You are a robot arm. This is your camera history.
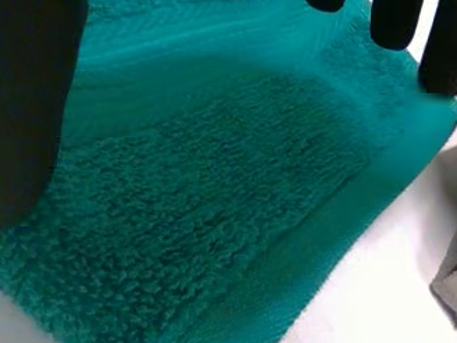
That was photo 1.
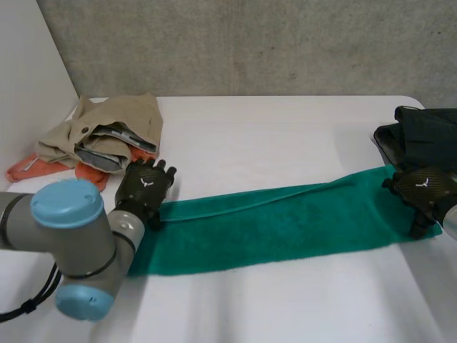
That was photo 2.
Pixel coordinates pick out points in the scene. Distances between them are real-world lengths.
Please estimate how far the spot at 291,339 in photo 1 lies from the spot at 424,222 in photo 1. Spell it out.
eleven centimetres
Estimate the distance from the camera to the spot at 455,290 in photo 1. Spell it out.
twenty-two centimetres
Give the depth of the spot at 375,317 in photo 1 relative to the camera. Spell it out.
twenty centimetres
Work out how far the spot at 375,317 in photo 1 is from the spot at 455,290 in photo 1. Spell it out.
four centimetres
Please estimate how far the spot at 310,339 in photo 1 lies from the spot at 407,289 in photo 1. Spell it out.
six centimetres
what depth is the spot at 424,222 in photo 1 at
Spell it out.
twenty-five centimetres
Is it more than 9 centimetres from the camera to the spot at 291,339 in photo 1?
yep
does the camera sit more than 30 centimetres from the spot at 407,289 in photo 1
nope
